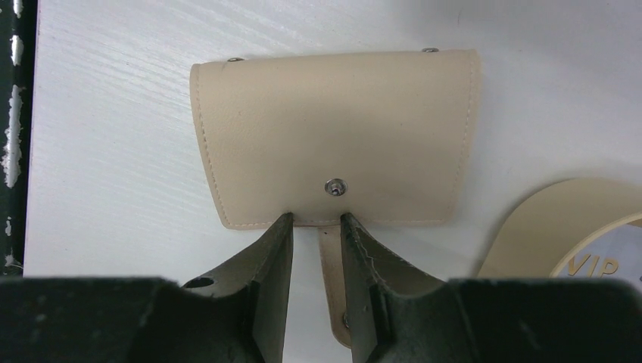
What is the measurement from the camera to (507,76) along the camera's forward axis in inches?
5.38

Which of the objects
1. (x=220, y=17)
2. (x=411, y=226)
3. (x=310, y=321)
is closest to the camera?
(x=220, y=17)

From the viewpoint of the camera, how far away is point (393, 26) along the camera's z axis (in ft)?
0.423

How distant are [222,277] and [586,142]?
16.6 cm

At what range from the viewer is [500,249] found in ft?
0.499

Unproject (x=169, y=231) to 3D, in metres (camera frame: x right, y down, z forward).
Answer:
(-0.073, 0.024, 0.158)

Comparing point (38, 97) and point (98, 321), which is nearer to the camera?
point (98, 321)

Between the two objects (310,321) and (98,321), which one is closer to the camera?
(98,321)

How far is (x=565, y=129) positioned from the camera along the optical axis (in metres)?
0.145

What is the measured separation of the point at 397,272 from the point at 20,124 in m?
0.165

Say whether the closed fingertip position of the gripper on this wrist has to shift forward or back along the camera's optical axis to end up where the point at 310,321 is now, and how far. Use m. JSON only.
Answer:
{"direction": "forward", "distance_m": 0.031}

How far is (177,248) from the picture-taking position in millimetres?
162

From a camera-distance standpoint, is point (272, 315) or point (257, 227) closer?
point (272, 315)

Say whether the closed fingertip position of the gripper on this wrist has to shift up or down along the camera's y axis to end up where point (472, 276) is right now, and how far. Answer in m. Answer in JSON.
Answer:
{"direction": "down", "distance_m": 0.033}

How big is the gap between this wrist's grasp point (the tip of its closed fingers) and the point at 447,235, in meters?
0.068

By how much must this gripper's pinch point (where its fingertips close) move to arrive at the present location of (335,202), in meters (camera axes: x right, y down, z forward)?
(0.008, -0.008, -0.009)

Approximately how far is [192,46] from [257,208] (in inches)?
2.79

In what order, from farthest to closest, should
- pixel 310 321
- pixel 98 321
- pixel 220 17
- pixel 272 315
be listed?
pixel 310 321 → pixel 220 17 → pixel 272 315 → pixel 98 321

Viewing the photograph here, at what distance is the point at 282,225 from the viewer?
0.404 feet

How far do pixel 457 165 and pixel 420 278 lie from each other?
7.0 centimetres

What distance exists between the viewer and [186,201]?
15.3 centimetres

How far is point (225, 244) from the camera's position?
0.162 meters

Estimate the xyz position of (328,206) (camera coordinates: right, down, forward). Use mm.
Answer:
(4, 10, 142)

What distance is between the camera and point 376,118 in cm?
12.3

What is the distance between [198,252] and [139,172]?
0.155 feet

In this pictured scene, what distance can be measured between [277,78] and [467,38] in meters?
0.079

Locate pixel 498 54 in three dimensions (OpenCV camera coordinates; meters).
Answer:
(0.074, -0.053, 0.133)
